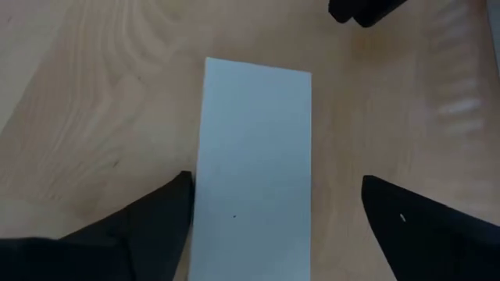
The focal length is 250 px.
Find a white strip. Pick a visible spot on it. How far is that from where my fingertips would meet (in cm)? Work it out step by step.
Where the fingertips would meet: at (275, 184), depth ≈ 10.9 cm
White strip: at (252, 203), depth ≈ 10.8 cm
Ahead = object depth − fingertip depth = 10.8 − 10.9 = -0.1 cm
Right of the fingertips ≈ -1.0 cm
Down from the fingertips ≈ 0.8 cm
Straight-line distance = √(ahead² + right² + down²) = √((-0.1)² + (-1.0)² + 0.8²) = 1.3 cm
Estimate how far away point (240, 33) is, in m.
0.129
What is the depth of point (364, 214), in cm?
13.9
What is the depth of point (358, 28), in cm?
14.9
